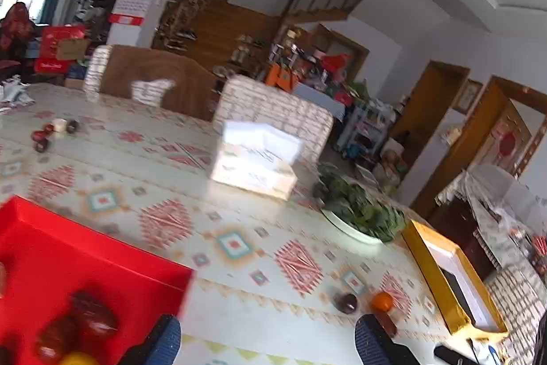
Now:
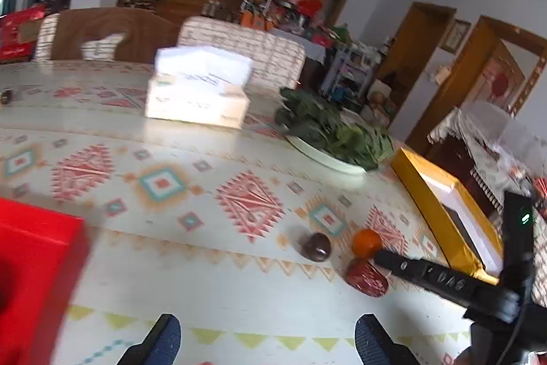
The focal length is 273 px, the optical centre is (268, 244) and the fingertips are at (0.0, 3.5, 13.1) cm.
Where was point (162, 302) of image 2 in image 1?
[245, 335]
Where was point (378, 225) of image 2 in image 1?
[390, 288]
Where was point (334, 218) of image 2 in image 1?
[358, 282]
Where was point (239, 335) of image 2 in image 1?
[297, 361]
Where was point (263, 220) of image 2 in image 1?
[309, 281]
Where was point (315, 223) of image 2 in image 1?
[345, 285]
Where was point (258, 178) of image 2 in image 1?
[303, 246]
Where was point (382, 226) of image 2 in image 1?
[392, 289]
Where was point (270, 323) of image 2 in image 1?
[317, 355]
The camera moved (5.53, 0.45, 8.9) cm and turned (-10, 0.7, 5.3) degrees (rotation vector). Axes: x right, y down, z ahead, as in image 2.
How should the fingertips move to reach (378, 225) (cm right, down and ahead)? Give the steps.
Same point in image 1: (390, 288)
Lens distortion: small
Without the rotation = (390, 288) rotated by (10, -0.7, -5.3) degrees = (386, 229)
Shift in x = 386 − 378 = 8 px, too small to triangulate
Depth ≈ 34.0 cm
Right of the camera ≈ 14.5 cm
Down from the camera ≈ -2.4 cm
From the fingertips = (right, down, depth) − fingertips = (14.5, -2.4, 34.0) − (0.0, 3.5, 13.1) = (14.5, -5.9, 20.9) cm
Between the fingers? no
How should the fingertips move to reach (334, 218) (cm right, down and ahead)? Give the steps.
Same point in image 1: (358, 282)
Lens distortion: too large to triangulate
Depth ≈ 31.4 cm
Right of the camera ≈ 7.8 cm
Down from the camera ≈ -3.0 cm
From the fingertips = (right, down, depth) − fingertips = (7.8, -3.0, 31.4) − (0.0, 3.5, 13.1) = (7.8, -6.5, 18.3) cm
Between the fingers? no
